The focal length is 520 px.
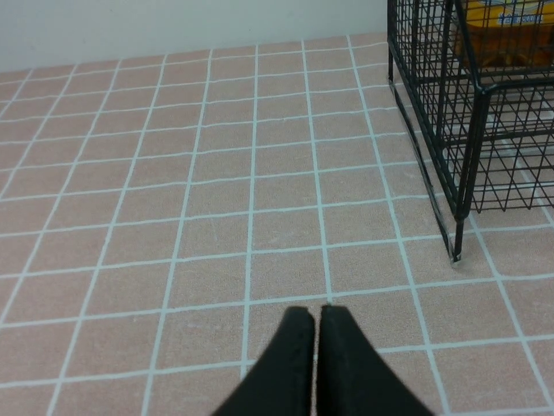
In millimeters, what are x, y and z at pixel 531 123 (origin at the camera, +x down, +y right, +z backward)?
(-64, 195, -392)

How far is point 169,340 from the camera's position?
0.28 meters

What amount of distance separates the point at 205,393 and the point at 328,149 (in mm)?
212

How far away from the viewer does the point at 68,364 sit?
281 millimetres

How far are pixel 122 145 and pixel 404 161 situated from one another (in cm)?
22.8

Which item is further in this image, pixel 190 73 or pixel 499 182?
pixel 190 73

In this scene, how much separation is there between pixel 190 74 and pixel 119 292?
0.27 metres

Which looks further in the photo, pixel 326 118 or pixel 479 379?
pixel 326 118

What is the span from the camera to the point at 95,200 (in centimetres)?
38.4

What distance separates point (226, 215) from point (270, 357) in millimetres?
270

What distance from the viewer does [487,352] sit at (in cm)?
25.7

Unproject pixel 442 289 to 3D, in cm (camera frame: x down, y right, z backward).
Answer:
(4.6, 9.4, -29.0)

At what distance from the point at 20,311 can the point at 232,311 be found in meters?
0.12

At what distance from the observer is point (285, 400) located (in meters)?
0.08

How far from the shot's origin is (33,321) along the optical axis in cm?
30.5

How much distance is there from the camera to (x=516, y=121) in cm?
39.3

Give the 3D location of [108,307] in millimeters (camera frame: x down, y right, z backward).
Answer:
(58, -97, -307)

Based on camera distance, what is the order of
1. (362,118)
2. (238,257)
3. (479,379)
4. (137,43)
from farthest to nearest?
(137,43)
(362,118)
(238,257)
(479,379)

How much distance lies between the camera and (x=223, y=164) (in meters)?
0.40

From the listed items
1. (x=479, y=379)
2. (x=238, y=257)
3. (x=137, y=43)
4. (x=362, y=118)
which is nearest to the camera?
(x=479, y=379)

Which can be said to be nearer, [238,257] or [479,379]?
[479,379]

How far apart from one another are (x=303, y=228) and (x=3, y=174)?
246mm

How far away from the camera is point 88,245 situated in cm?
34.9
